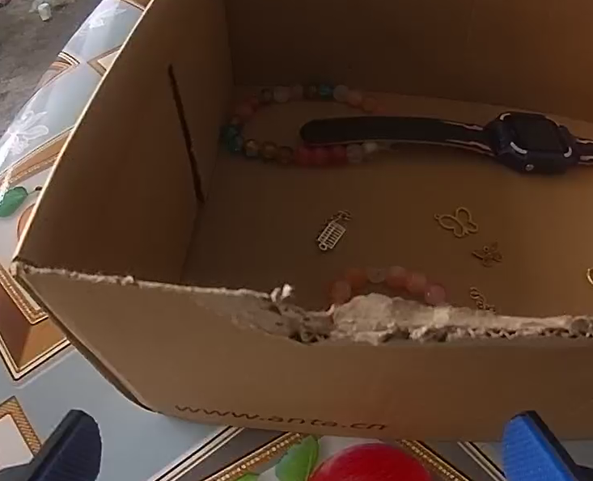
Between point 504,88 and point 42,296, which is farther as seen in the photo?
point 504,88

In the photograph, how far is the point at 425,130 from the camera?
0.268m

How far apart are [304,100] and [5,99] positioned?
1.146 m

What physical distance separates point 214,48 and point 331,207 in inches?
4.18

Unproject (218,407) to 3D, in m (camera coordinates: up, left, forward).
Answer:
(-0.057, 0.027, 0.164)

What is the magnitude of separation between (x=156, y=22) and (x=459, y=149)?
0.181m

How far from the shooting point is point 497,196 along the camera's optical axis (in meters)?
0.252

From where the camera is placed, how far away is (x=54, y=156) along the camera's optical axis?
0.273 metres

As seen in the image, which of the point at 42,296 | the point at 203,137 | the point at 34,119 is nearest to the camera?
the point at 42,296

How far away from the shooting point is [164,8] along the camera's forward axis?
17.2cm

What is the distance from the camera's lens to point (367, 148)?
262 millimetres

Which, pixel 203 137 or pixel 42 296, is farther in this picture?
pixel 203 137

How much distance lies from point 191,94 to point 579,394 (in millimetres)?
194

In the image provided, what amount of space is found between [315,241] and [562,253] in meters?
0.128

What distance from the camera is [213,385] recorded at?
5.61 inches

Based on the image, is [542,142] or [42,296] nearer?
[42,296]

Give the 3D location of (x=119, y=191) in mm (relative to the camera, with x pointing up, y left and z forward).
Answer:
(16, 56, 150)

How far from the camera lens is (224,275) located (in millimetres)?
226

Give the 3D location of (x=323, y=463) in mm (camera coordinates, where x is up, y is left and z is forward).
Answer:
(-85, -10, 177)

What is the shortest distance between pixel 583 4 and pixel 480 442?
242 mm

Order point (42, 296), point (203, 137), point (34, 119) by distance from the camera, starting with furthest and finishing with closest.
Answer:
point (34, 119) > point (203, 137) > point (42, 296)

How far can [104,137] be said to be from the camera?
13.7 centimetres

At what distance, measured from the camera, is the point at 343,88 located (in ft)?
0.962
